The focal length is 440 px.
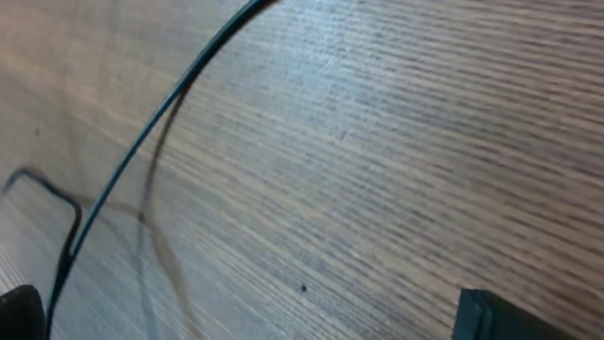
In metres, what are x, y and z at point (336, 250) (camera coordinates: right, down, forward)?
(0.011, 0.026, 0.145)

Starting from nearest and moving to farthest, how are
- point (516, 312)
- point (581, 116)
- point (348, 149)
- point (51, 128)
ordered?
1. point (516, 312)
2. point (581, 116)
3. point (348, 149)
4. point (51, 128)

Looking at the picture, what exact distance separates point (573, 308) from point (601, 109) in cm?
4.7

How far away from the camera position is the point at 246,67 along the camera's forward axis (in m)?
0.165

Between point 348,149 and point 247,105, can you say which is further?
point 247,105

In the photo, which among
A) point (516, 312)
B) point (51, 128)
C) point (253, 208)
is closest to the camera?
point (516, 312)

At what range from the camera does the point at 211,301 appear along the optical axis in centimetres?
17.7

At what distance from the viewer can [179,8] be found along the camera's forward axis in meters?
0.186

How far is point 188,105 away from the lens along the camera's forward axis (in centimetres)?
18.3

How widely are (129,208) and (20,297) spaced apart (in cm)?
12.9

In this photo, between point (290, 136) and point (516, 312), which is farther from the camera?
point (290, 136)

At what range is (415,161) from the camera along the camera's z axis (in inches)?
5.14

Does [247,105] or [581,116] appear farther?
[247,105]

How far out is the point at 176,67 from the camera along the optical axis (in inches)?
7.36

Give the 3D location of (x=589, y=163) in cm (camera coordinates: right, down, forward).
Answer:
(6.7, -0.2, 10.9)

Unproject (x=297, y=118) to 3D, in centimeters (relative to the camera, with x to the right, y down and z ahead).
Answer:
(-0.2, -1.8, 15.3)

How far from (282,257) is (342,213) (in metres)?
0.030

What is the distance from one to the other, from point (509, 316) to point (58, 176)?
24.6 cm

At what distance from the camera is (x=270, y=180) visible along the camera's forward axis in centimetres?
15.9

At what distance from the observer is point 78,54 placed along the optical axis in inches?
9.20

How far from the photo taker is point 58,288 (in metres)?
0.247

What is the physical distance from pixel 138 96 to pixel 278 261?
0.352 feet
